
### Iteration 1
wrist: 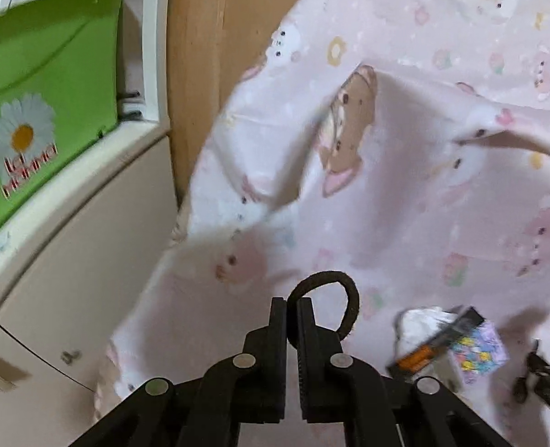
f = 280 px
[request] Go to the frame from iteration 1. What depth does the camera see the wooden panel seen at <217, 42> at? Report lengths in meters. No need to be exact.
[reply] approx. 0.49 m
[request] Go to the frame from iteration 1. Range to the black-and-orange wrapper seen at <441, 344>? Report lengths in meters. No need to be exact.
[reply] approx. 0.20 m

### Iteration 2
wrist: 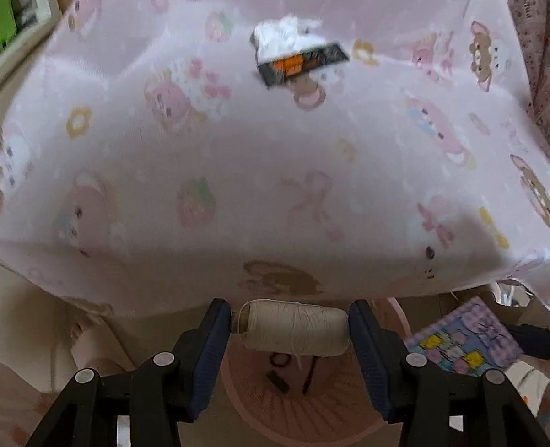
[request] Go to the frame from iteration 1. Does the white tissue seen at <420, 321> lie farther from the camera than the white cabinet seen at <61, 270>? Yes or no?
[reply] no

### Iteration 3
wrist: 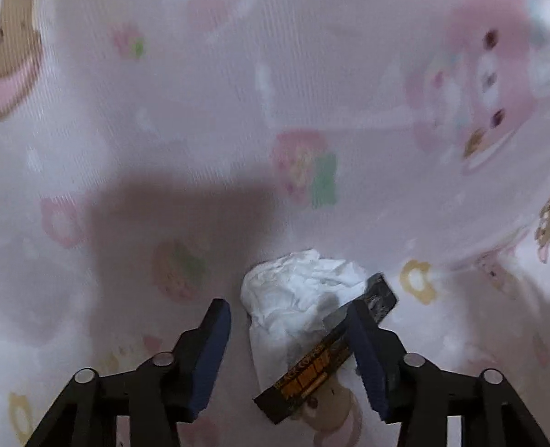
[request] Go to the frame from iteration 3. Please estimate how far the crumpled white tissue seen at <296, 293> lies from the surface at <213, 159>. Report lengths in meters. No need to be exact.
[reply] approx. 0.07 m
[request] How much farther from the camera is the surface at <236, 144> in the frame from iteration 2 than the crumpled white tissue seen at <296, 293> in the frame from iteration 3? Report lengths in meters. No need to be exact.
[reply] 0.04 m
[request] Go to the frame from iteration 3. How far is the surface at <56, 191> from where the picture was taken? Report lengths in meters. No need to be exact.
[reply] approx. 0.10 m
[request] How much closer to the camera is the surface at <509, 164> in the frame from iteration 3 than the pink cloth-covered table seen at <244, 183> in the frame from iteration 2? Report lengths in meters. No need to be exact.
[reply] 0.06 m
